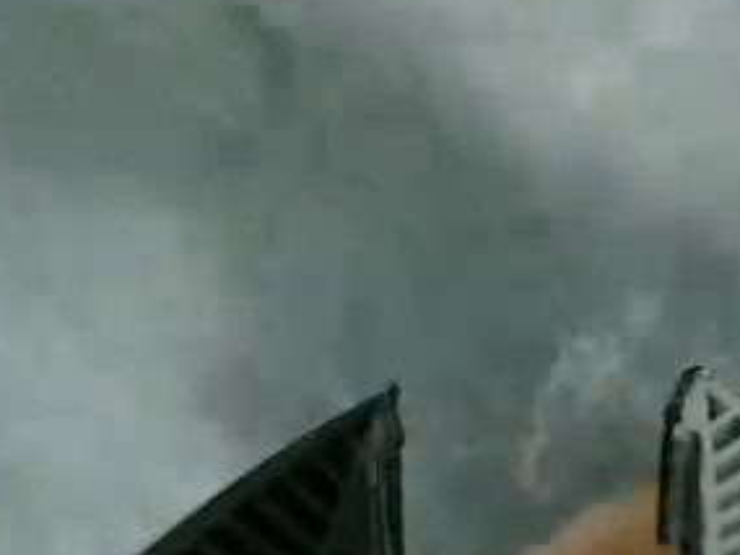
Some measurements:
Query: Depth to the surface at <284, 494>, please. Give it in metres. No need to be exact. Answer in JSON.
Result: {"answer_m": 0.12}
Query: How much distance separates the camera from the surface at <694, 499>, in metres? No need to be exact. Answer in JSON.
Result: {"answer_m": 0.11}
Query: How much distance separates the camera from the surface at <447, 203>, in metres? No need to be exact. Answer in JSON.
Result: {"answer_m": 0.15}
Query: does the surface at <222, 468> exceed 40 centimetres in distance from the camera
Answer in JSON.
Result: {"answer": false}
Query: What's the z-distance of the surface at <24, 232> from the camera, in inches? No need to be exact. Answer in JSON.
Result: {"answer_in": 6}
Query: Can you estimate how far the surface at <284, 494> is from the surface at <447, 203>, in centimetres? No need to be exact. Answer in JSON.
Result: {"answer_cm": 5}
